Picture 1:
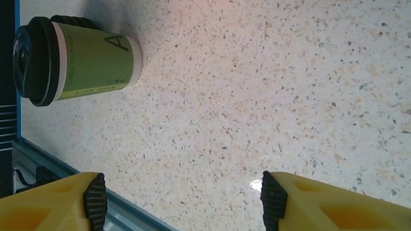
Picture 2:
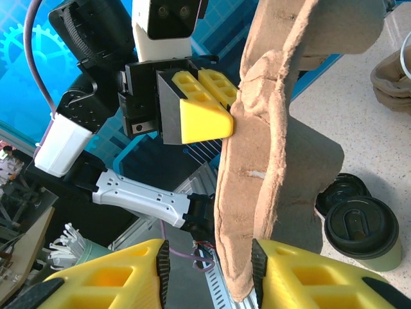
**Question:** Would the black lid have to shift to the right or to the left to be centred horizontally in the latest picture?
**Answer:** left

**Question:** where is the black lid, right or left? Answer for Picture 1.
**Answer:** left

